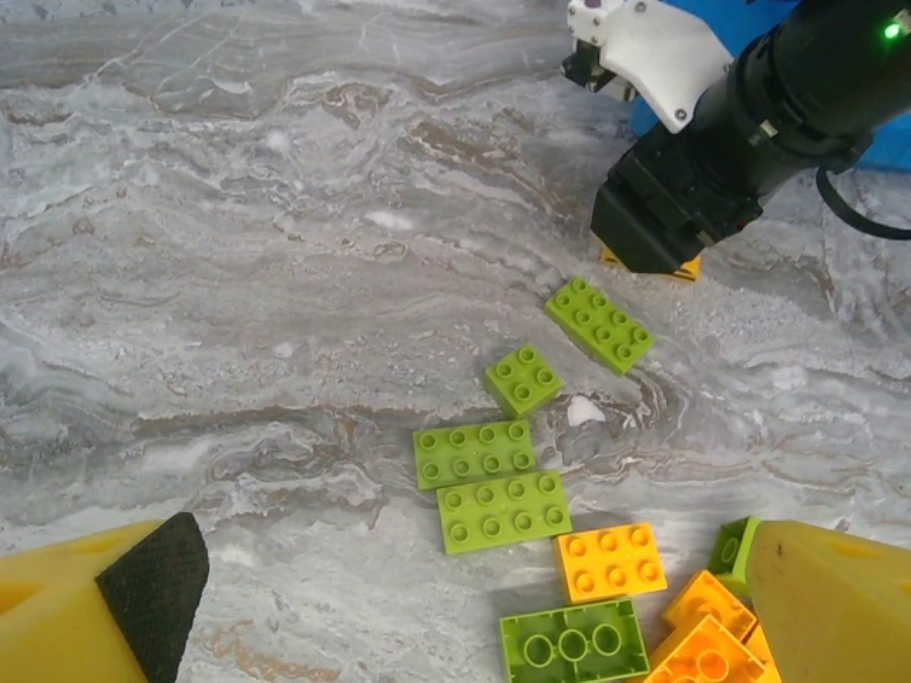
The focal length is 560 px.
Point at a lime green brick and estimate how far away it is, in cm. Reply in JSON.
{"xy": [592, 320], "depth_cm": 34.2}
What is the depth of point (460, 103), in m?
0.434
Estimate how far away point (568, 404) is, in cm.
32.6
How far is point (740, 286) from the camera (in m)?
0.370
